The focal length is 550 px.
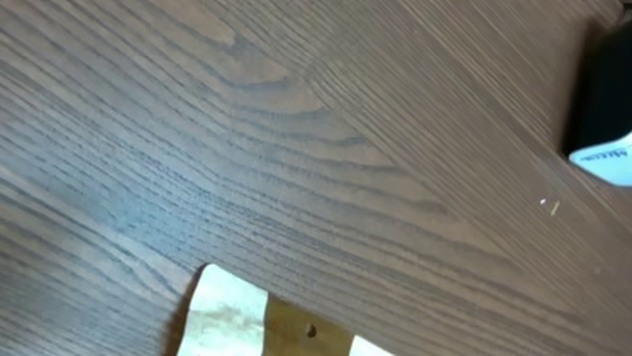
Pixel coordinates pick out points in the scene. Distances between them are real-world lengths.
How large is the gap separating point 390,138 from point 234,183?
113 millimetres

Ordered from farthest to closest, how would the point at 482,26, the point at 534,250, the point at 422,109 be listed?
the point at 534,250
the point at 482,26
the point at 422,109

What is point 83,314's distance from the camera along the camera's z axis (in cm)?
24.9

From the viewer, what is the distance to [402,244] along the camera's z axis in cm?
36.1

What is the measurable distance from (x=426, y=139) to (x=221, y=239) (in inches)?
6.29

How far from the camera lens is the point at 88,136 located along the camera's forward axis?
252 mm

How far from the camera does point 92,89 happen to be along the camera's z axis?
254 mm

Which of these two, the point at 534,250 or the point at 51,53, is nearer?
the point at 51,53

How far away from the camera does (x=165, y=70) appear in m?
0.274

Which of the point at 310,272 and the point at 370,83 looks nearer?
the point at 310,272

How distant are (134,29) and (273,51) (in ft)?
0.258

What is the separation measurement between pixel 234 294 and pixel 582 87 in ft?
1.122

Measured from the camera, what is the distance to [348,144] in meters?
0.338

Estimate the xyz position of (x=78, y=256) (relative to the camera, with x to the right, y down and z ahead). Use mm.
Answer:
(-112, 37, 248)

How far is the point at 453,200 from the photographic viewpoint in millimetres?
387

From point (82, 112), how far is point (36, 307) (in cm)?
9.2

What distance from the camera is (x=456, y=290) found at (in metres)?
0.388

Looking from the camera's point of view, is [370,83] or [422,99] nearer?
[370,83]

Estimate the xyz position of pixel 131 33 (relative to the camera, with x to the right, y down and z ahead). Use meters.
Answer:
(-0.091, -0.071, 0.264)

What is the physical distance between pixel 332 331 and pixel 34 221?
0.585 feet

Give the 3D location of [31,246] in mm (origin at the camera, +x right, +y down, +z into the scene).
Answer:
(-129, 31, 236)

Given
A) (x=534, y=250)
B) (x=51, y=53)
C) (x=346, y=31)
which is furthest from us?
(x=534, y=250)

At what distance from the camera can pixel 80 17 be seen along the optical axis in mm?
251
